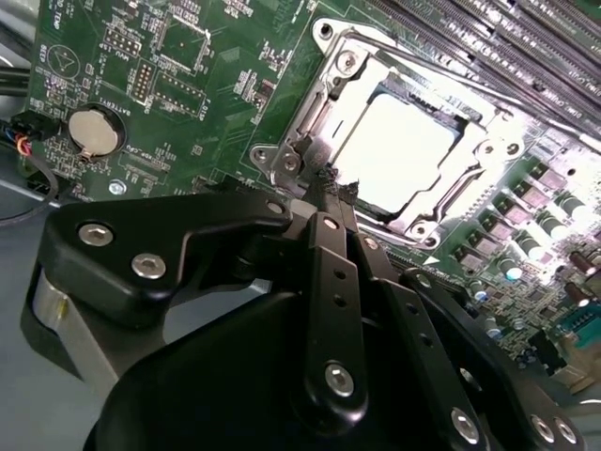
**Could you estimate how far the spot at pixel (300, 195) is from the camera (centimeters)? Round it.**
17cm

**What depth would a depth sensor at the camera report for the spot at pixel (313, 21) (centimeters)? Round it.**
14cm

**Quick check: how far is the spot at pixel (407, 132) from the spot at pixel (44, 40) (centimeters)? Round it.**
14cm

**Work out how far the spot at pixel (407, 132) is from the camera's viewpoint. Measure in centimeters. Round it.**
15cm

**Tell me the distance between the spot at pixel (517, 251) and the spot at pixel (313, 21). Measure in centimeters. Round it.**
15cm

